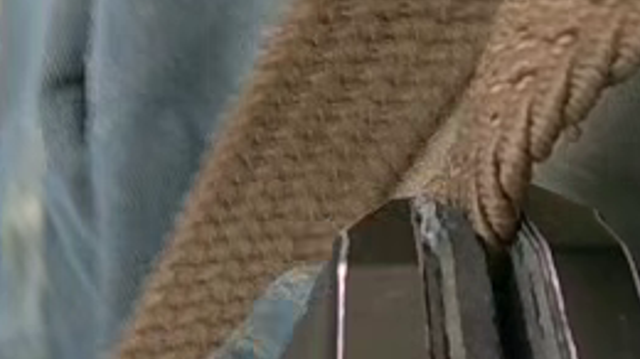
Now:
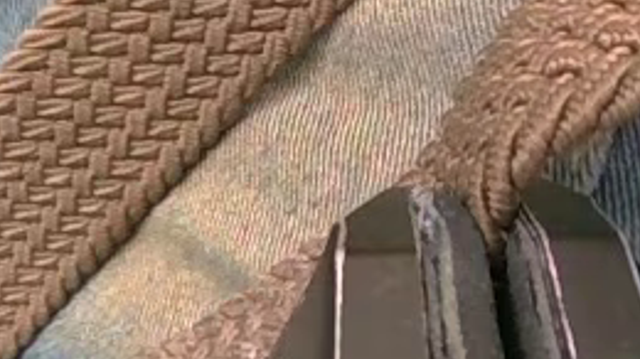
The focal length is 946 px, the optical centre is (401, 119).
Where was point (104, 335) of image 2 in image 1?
out of view
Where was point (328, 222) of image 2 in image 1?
out of view
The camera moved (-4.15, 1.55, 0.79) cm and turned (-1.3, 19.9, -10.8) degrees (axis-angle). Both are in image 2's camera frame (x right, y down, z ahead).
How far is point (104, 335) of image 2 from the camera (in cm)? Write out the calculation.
In image 1: out of view, so can't triangulate
Depth by eye ≈ 13.9 cm
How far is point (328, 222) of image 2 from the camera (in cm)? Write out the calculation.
In image 1: out of view, so can't triangulate
Depth by eye ≈ 12.2 cm
